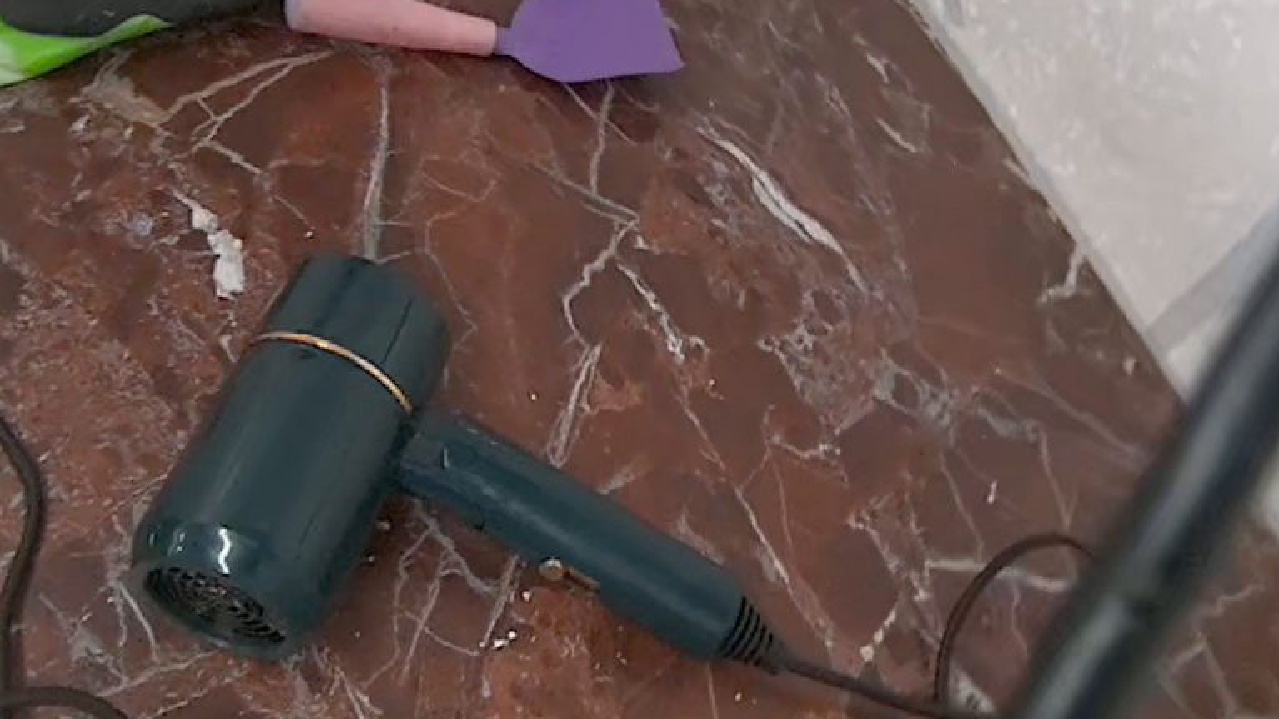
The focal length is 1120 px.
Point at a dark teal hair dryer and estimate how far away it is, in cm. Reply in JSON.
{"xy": [324, 431], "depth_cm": 36.5}
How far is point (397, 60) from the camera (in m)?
0.560
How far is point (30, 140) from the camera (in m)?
0.463
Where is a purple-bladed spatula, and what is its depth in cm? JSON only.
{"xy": [591, 29], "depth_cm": 59.9}
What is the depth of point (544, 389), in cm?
47.6
